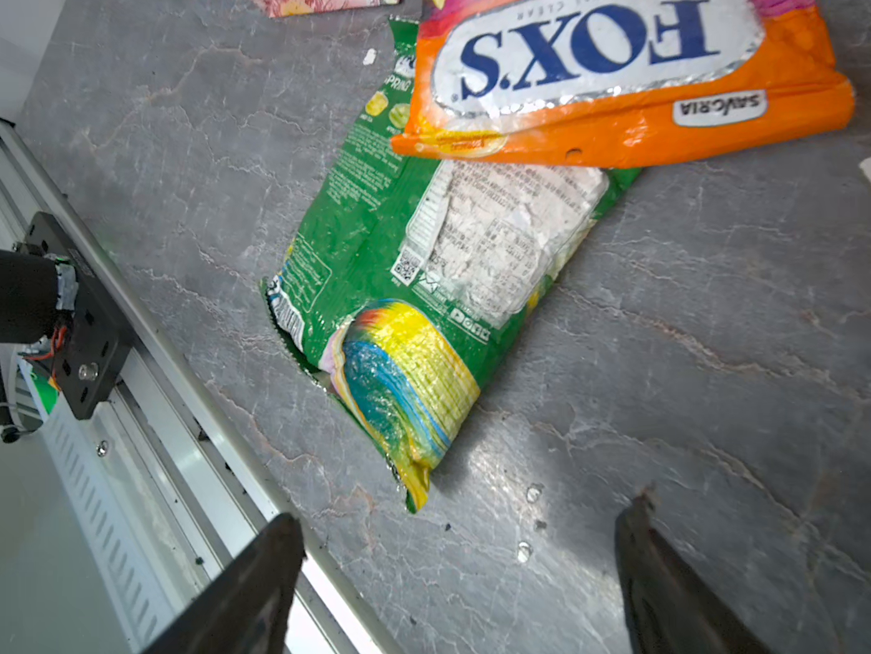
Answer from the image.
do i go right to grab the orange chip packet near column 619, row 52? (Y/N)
Y
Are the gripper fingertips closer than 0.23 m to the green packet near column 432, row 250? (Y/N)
Y
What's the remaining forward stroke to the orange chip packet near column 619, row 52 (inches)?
3.3 in
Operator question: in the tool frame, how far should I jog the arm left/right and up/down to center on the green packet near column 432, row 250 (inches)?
left by 0.3 in, then up by 1.3 in
